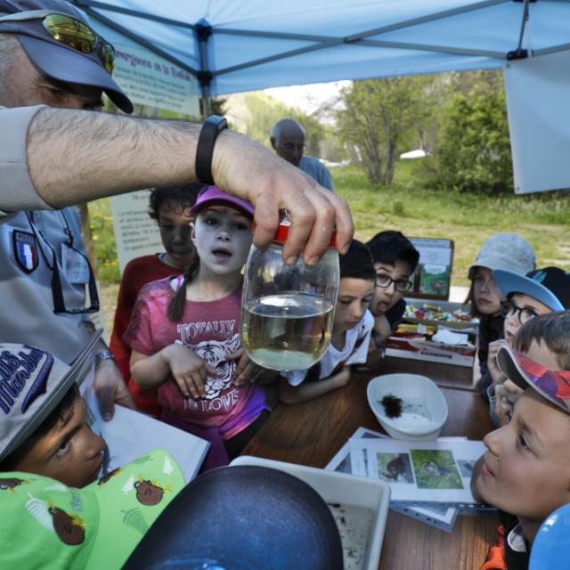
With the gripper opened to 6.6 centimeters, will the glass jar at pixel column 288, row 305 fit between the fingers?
no

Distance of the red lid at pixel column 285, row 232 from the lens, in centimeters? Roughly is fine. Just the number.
54

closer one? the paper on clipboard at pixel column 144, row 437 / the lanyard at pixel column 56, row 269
paper on clipboard

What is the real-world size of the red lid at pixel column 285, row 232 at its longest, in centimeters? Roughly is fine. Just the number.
9

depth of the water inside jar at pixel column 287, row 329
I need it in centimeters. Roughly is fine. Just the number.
66

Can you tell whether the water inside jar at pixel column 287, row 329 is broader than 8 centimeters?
yes

